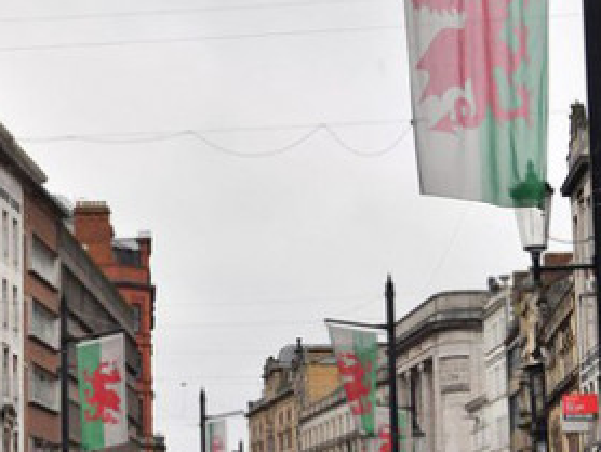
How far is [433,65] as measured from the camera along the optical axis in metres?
15.6

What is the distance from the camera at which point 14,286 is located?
7661 centimetres

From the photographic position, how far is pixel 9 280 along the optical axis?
7561cm

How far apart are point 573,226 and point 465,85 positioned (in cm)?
5745

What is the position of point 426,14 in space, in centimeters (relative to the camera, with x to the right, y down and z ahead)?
(112, -188, 1559)

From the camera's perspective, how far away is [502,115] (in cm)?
1562

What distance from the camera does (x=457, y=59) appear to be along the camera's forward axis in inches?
613

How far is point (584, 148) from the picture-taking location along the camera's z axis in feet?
231

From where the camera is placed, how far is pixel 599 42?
53.3ft

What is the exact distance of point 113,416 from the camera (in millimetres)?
49305

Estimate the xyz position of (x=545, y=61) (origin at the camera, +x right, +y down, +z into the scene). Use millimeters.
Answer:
(2187, -1468, 15772)

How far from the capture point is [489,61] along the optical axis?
15565 millimetres

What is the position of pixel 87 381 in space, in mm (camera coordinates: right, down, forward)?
(-6076, 4447, 49058)
